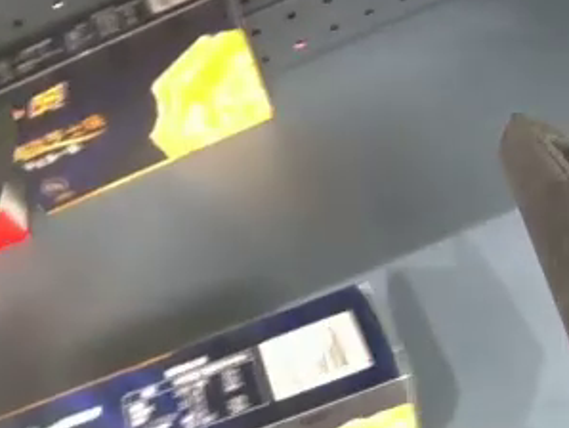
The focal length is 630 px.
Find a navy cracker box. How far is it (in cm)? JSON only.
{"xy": [128, 88], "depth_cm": 34.7}
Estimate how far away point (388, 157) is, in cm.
35.6
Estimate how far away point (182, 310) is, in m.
0.338
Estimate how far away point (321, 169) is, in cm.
36.4
